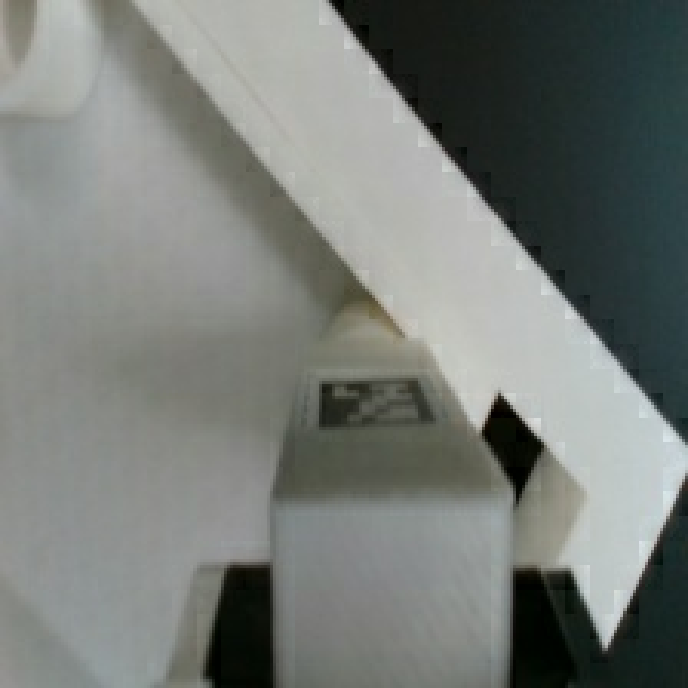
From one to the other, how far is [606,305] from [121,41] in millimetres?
152

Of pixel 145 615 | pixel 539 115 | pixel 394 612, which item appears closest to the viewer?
pixel 394 612

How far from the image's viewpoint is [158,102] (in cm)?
14.6

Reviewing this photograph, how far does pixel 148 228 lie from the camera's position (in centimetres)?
15.0

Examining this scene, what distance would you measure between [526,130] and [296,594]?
11.3 cm

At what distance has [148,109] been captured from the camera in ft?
0.479

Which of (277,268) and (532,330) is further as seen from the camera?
(277,268)

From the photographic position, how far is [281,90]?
0.118 meters

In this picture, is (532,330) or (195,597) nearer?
(195,597)

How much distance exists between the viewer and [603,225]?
0.475 ft

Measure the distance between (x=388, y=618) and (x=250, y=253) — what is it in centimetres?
10.1

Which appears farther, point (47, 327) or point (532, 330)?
point (47, 327)

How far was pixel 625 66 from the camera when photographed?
0.139m

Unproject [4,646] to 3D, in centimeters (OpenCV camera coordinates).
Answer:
(-12.0, 6.1, 16.9)

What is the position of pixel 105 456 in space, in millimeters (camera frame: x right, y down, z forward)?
(-80, 22, 160)

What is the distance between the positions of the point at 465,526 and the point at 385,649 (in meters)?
0.014

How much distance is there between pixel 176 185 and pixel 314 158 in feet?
0.172

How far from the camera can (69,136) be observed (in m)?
0.148

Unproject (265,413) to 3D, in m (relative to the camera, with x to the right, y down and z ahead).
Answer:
(-0.027, 0.013, 0.156)

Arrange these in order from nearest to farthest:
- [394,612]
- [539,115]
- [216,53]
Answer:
[394,612] → [216,53] → [539,115]

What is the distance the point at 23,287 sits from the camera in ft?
0.507

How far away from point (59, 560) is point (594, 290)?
0.592 ft

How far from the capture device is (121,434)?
6.26 inches
